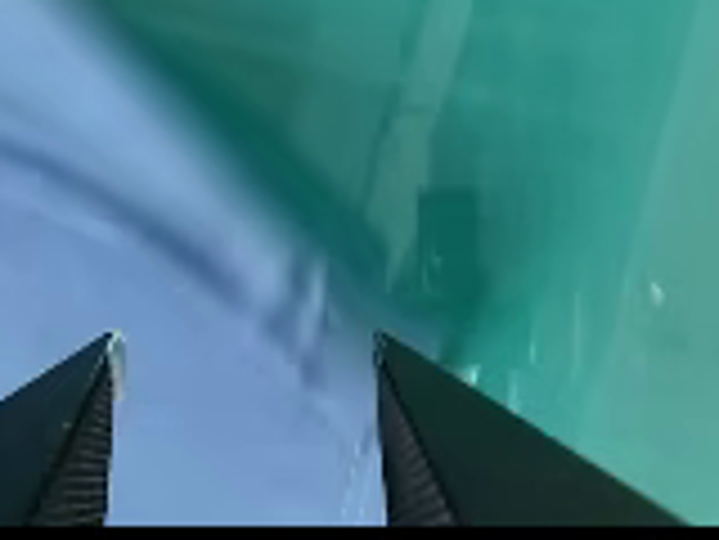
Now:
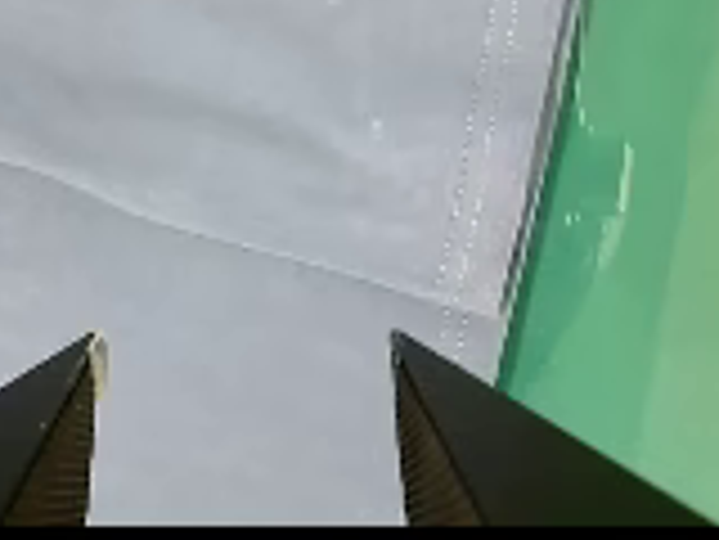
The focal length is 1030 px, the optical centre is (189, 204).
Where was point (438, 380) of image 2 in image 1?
on the gripper
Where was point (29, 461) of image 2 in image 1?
on the gripper
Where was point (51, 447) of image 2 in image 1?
on the gripper
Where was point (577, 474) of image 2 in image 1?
on the gripper
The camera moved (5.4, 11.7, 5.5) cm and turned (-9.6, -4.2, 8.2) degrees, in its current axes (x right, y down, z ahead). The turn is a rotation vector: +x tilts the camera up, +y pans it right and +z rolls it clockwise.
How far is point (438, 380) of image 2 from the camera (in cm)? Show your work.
In image 1: it moves with the camera, so can't triangulate
Depth by eye: about 15.2 cm
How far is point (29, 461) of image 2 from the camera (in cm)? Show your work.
In image 1: it moves with the camera, so can't triangulate
Depth by eye: about 12.1 cm
